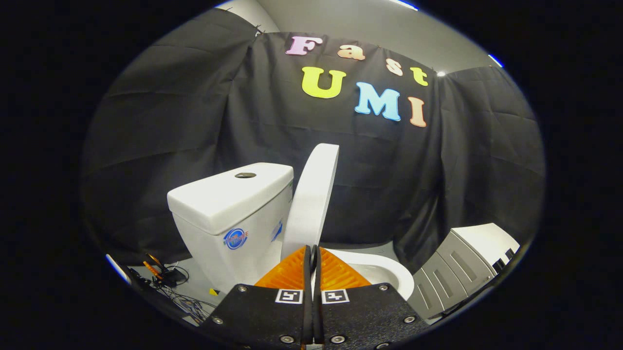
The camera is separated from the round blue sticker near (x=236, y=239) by 19.2 cm.
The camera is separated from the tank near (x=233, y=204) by 18.5 cm.
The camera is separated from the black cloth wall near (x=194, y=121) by 64.3 cm.
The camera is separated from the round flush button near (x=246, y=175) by 30.3 cm.
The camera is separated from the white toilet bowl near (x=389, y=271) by 38.6 cm.
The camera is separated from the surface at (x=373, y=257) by 44.3 cm.
